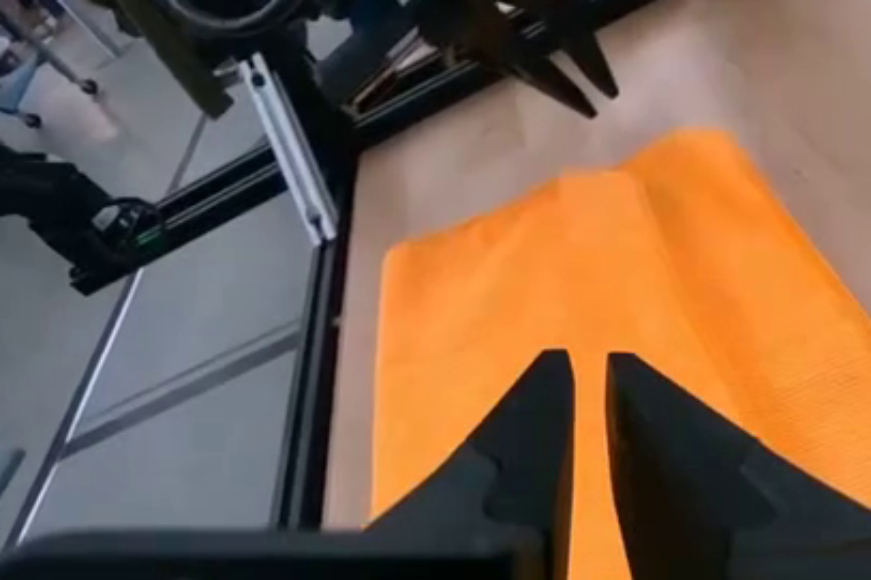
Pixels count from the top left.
> Left or right: where is the orange towel at pixel (649, 260) relative to the jaws?
right
> how far do the fingers have to go forward to get to the orange towel at pixel (649, 260)
In meters, please.
0.225 m
